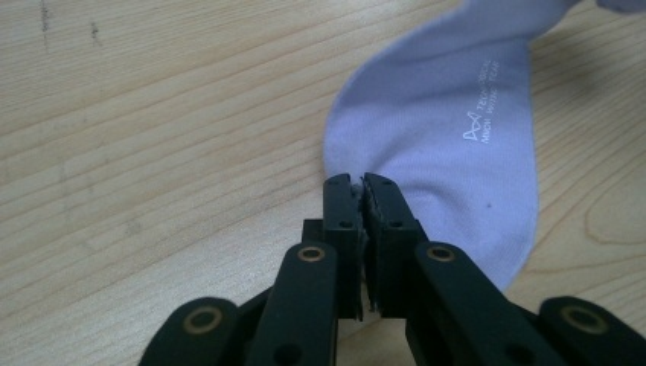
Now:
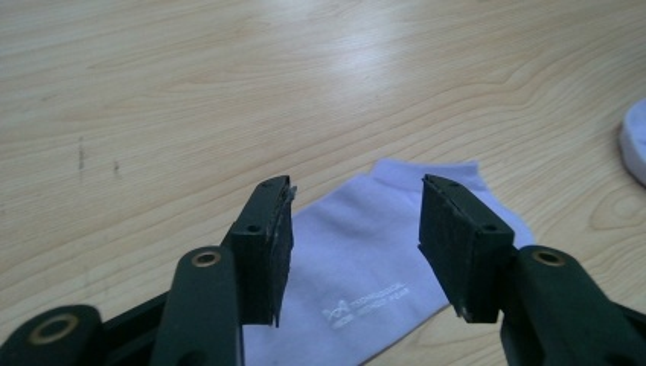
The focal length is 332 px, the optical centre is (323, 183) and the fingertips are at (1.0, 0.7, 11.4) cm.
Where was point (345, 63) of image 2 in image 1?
out of view
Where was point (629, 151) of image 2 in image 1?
out of view
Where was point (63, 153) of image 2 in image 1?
[18, 9]
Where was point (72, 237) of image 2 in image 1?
[38, 118]
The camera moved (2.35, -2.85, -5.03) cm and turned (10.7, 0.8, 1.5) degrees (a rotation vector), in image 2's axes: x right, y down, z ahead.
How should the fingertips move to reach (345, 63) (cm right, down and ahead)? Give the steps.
Same point in image 1: out of view, so can't triangulate
Depth by eye ≈ 27.2 cm
Right of the camera = (x - centre x) * depth / focal length = (345 - 323) * 27.2 / 332 = 1.8 cm
Down from the camera = (y - centre y) * depth / focal length = (63 - 183) * 27.2 / 332 = -9.8 cm
From the fingertips = (right, down, depth) - fingertips = (1.8, -9.8, 27.2) - (1.0, 0.7, 11.4) = (0.8, -10.5, 15.8) cm
Between the fingers? no
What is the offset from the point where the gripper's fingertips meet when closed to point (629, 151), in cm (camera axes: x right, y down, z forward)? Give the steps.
Same point in image 1: out of view, so can't triangulate
Depth by eye ≈ 20.7 cm
Right of the camera ≈ 19.3 cm
Down from the camera ≈ -2.0 cm
From the fingertips = (right, down, depth) - fingertips = (19.3, -2.0, 20.7) - (1.0, 0.7, 11.4) = (18.3, -2.7, 9.3) cm
Between the fingers? no
